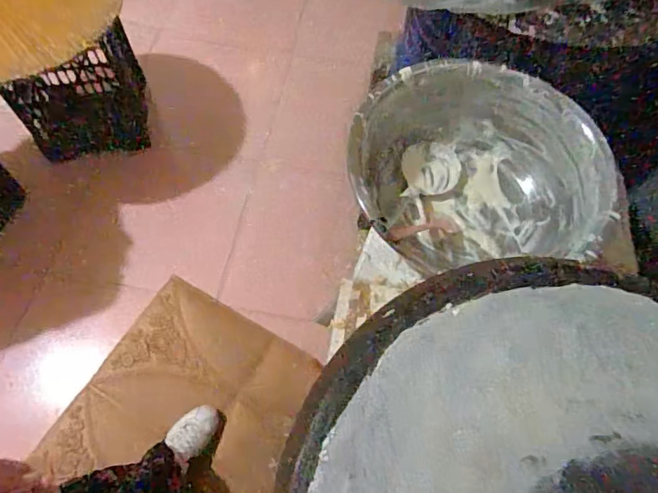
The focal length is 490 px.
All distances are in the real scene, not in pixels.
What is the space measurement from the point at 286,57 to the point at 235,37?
0.231 metres

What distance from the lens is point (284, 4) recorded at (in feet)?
6.640

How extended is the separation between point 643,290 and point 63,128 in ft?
5.162

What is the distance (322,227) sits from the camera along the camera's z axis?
5.288ft

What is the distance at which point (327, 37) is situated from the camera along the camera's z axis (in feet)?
6.701

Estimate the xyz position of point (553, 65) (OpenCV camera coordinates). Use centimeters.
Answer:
(36.8, -29.6, 80.1)

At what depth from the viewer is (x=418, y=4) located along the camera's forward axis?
0.876 m

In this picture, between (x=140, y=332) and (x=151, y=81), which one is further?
(x=151, y=81)

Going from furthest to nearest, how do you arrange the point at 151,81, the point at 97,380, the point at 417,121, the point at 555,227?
the point at 151,81 → the point at 97,380 → the point at 417,121 → the point at 555,227

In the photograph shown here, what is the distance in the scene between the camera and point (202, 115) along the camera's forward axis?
5.821ft

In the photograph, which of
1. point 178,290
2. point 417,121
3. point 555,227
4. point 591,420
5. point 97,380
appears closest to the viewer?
point 591,420

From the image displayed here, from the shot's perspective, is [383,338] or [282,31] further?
[282,31]

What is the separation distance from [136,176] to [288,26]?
3.046ft

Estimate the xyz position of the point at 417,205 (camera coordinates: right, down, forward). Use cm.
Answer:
(15.6, -7.2, 85.8)

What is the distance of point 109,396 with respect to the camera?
123.3cm

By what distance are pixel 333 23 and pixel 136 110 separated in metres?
0.948

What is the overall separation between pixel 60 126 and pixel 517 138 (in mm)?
1324

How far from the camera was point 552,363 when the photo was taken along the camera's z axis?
46.9cm

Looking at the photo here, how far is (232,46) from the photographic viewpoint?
212.1cm

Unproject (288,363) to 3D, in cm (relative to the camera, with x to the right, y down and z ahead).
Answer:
(-11.1, 32.1, 133.9)

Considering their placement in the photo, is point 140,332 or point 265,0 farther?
point 265,0

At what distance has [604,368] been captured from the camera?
1.541 feet

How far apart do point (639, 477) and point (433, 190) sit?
1.801 ft
